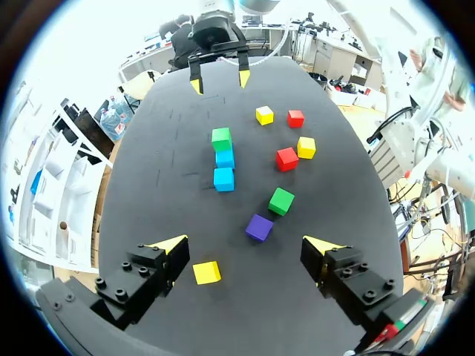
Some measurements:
Question: Is the measured width of the purple cube @ (260, 226) above 2 cm? Return a boolean.
Answer: true

Question: The yellow cube @ (206, 272): which way does the red cube @ (287, 159) have to move to get there, right or left?
Answer: left

Question: Toward the purple cube @ (260, 226), does the red cube @ (287, 159) need to move up or down in the image?
Answer: down

Question: So in this shot, is the green cube @ (280, 200) right or left of the yellow cube @ (206, 272)?
Answer: right

Question: To land on the yellow cube @ (206, 272), should the blue cube @ (223, 174) move up or down on screen?
Answer: down

